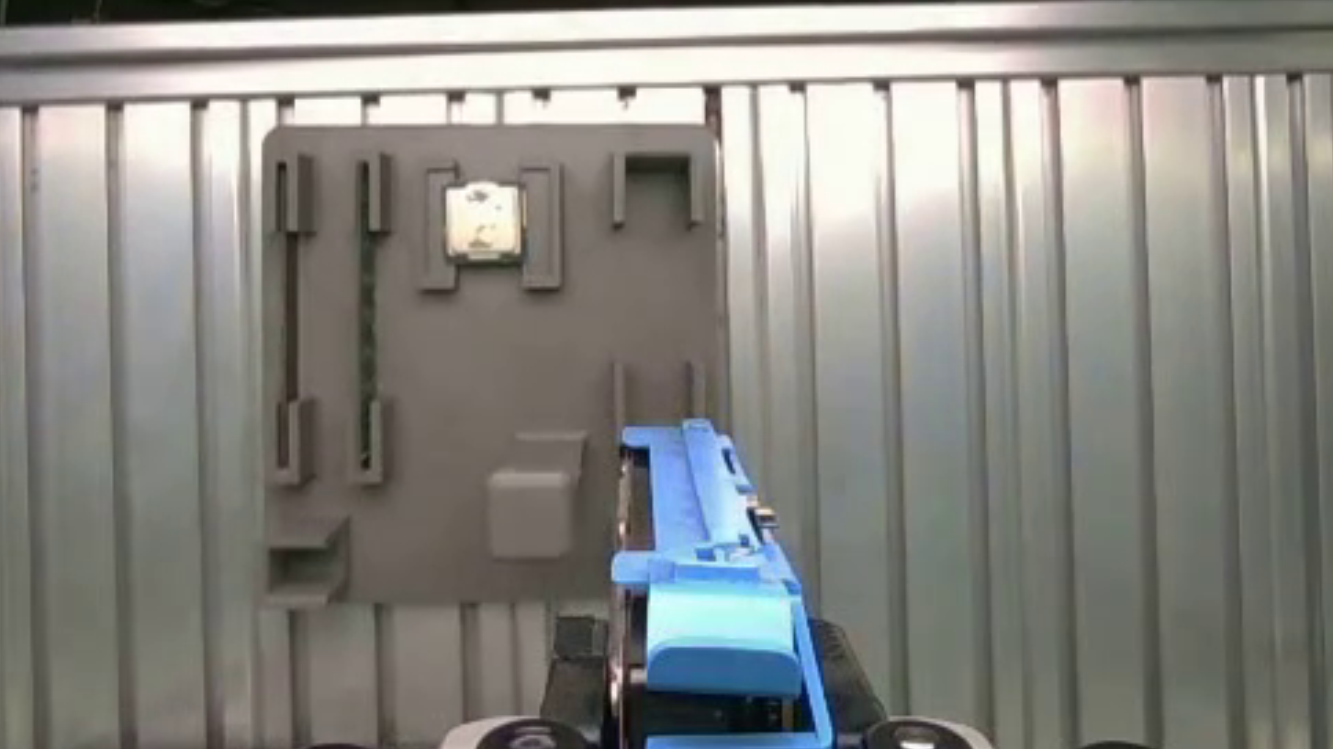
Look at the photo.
<question>Give me the width of the grey parts tray near <497, 298>, please.
(a) 43.3 cm
(b) 20.3 cm
(c) 92.3 cm</question>
<answer>b</answer>
<question>Give me the depth of the grey parts tray near <497, 298>.
(a) 34.4 cm
(b) 49.3 cm</question>
<answer>b</answer>
